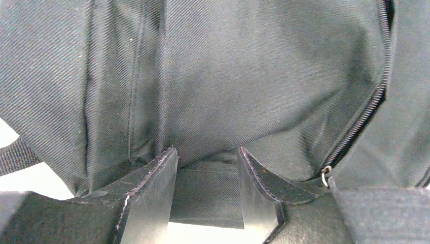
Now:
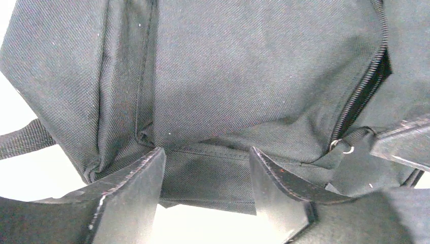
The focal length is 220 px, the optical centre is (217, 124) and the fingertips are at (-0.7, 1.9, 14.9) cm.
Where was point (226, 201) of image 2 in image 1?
[222, 218]
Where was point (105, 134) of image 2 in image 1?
[93, 159]
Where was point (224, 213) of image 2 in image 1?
[219, 228]
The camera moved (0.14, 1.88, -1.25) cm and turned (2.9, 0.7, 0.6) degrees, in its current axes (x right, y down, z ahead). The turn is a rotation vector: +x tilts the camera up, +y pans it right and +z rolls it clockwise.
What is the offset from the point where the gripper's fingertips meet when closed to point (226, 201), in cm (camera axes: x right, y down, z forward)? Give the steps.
Same point in image 1: (222, 218)
Lens distortion: small
With the camera's turn undone = (222, 218) rotated by (-2.9, -0.7, -0.6) degrees = (220, 231)
Shift in y = 231 - 201 = 30 px
Pixels from centre = 231 - 124 = 107 px
Depth = (focal length * move down - pixels from centre * move ahead) / shift = (220 * 1.88 - 107 * (-1.25)) / 30 = (413.6 - (-133.75)) / 30 = 547.35 / 30 = 18.2 cm
Right of the camera = (x - centre x) * depth / focal length = (226 - 217) * 18.2 / 220 = 0.7 cm
Down from the camera = (y - centre y) * depth / focal length = (201 - 124) * 18.2 / 220 = 6.4 cm
Offset = (right, down, depth) - fingertips = (0.7, 6.4, 18.2) - (-0.7, 1.9, 14.9) = (1.4, 4.5, 3.3) cm
Between the fingers? no
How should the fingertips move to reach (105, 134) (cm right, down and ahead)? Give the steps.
Same point in image 1: (93, 159)
Lens distortion: small
With the camera's turn undone = (93, 159) rotated by (-2.9, -0.7, -0.6) degrees = (89, 172)
Shift in y = 172 - 134 = 38 px
Pixels from centre = 172 - 124 = 48 px
Depth = (focal length * move down - pixels from centre * move ahead) / shift = (220 * 1.88 - 48 * (-1.25)) / 38 = (413.6 - (-60)) / 38 = 473.6 / 38 = 12.5 cm
Right of the camera = (x - centre x) * depth / focal length = (105 - 217) * 12.5 / 220 = -6.4 cm
Down from the camera = (y - centre y) * depth / focal length = (134 - 124) * 12.5 / 220 = 0.6 cm
Offset = (right, down, depth) - fingertips = (-6.4, 0.6, 12.5) - (-0.7, 1.9, 14.9) = (-5.7, -1.3, -2.4) cm
Between the fingers? no
